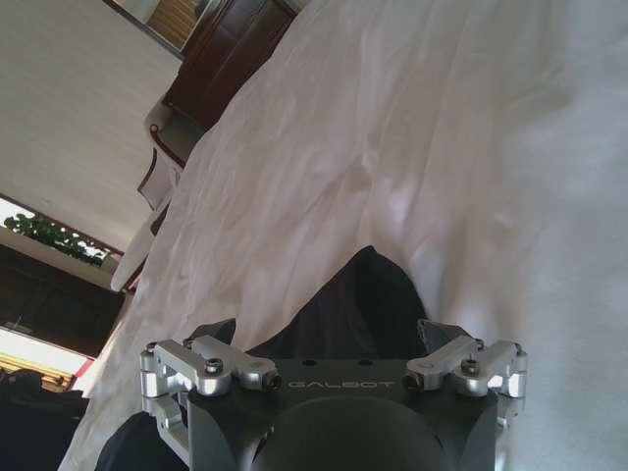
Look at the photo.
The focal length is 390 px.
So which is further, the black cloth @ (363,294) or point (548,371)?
black cloth @ (363,294)
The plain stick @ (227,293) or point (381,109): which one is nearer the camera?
Not in this picture.
